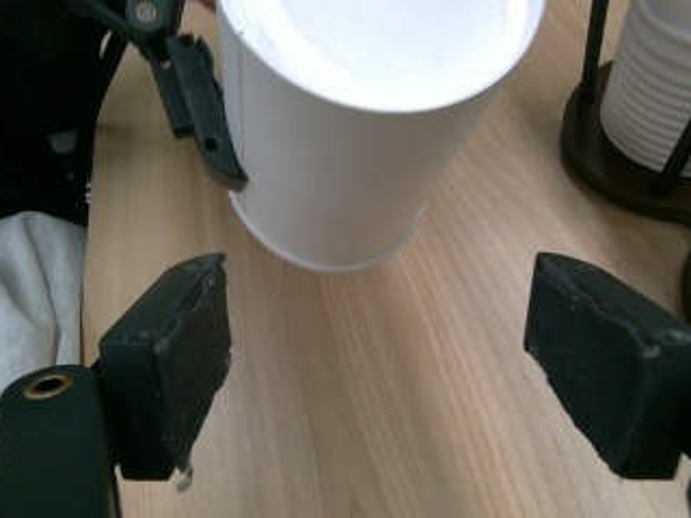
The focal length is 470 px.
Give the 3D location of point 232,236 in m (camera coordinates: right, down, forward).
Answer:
(-0.064, -0.013, 0.264)

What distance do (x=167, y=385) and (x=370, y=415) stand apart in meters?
0.141

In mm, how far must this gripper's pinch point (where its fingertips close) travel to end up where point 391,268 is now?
118

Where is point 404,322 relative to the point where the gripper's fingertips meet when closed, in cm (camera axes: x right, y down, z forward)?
(1.9, 2.2, 10.0)

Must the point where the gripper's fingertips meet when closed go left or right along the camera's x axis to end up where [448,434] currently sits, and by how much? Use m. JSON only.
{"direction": "right", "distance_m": 0.033}

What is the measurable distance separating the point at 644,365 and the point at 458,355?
136 mm

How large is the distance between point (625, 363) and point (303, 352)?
161 millimetres

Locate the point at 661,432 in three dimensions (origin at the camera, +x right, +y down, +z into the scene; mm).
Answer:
(47, 26, 69)

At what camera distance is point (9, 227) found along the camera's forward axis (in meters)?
0.289

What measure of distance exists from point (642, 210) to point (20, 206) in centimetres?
36.5

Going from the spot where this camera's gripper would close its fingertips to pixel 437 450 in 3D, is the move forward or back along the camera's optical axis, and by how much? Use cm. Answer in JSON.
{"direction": "forward", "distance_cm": 7.0}

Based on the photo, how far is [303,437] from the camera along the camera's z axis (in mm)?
197

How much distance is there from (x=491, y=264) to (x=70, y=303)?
0.748 feet

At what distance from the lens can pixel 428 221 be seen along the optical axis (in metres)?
0.238

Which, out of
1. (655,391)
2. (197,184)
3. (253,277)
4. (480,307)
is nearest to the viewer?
(655,391)

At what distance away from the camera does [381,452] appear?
0.187 metres

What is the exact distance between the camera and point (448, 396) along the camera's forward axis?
0.192 m

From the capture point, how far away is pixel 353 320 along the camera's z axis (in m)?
0.220

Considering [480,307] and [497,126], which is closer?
[480,307]

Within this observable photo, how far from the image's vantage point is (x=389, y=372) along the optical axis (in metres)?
0.203

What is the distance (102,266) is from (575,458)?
0.852 ft

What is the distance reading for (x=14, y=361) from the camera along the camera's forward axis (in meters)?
0.225

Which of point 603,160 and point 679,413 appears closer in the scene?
point 679,413

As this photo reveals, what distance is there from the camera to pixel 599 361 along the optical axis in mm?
76

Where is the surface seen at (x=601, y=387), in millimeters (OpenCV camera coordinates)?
(41, 21, 76)

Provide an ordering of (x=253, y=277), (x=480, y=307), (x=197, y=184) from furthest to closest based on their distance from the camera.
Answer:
(x=197, y=184) > (x=253, y=277) > (x=480, y=307)

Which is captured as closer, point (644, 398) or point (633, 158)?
point (644, 398)
